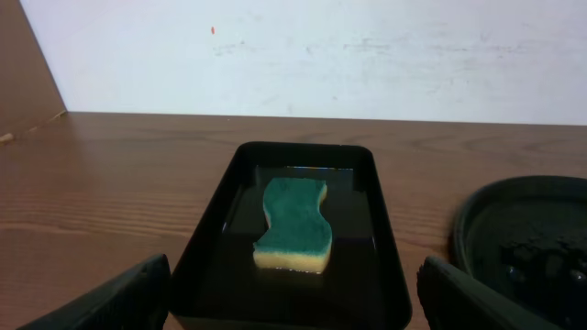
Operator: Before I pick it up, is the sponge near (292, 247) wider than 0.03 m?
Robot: Yep
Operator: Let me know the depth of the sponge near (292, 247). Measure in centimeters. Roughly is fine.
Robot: Roughly 28 cm
